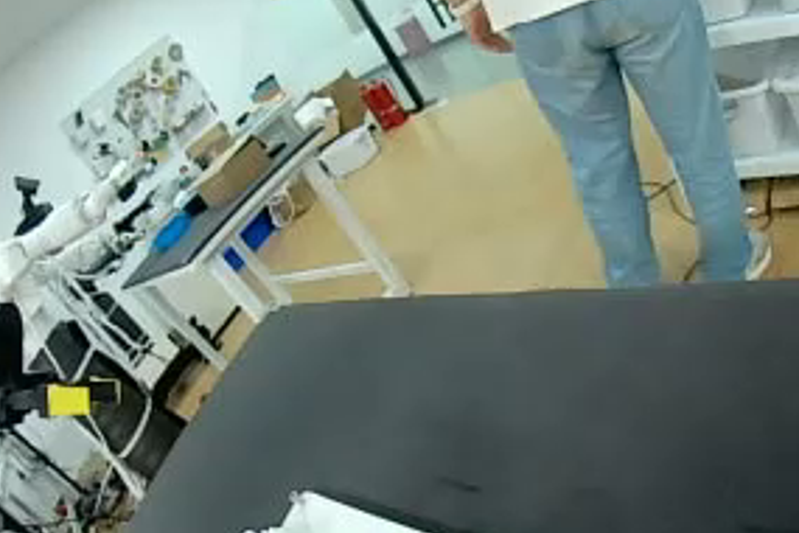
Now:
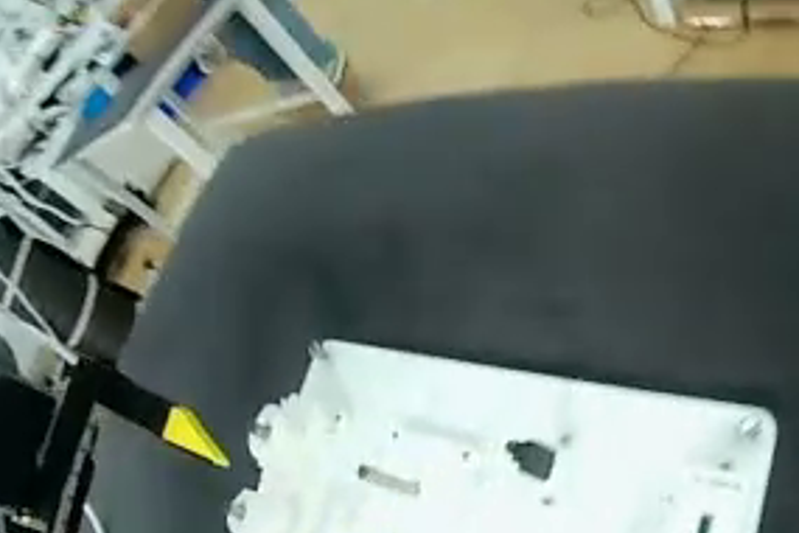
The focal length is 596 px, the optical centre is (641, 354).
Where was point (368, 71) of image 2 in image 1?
[420, 247]
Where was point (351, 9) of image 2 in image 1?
[413, 183]
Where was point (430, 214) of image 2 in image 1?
[397, 397]
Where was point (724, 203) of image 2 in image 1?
[606, 403]
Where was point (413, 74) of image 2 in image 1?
[465, 253]
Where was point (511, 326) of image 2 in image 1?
[433, 496]
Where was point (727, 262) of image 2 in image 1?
[596, 454]
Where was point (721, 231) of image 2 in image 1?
[598, 427]
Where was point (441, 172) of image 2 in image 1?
[412, 362]
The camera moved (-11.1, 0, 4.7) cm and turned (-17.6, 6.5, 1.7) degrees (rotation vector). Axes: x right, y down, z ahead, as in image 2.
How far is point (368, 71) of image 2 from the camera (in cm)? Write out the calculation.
Same point in image 1: (420, 247)
Lens distortion: too large to triangulate
Estimated depth ~ 180.9 cm
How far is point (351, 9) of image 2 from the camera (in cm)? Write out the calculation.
Same point in image 1: (413, 183)
Lens distortion: too large to triangulate
Estimated depth ~ 215.6 cm
